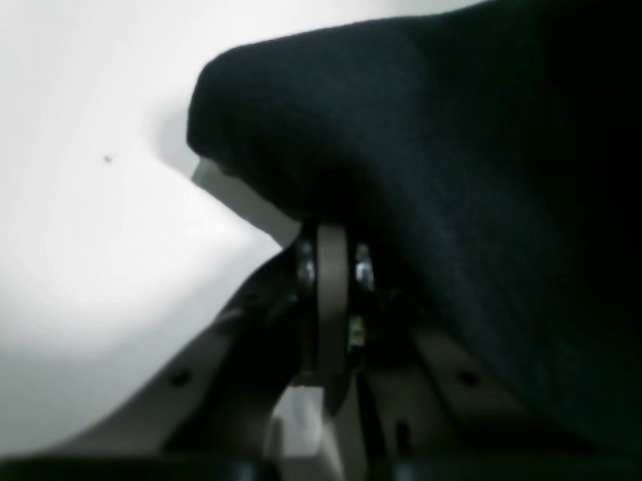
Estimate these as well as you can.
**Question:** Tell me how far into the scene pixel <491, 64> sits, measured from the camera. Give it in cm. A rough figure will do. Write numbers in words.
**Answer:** Thirteen centimetres.

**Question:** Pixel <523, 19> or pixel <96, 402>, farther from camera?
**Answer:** Pixel <523, 19>.

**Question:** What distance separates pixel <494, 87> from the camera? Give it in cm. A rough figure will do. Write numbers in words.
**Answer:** Thirteen centimetres.

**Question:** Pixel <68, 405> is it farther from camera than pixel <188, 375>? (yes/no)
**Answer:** Yes.

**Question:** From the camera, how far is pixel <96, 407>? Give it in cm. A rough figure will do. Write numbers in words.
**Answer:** Ten centimetres.

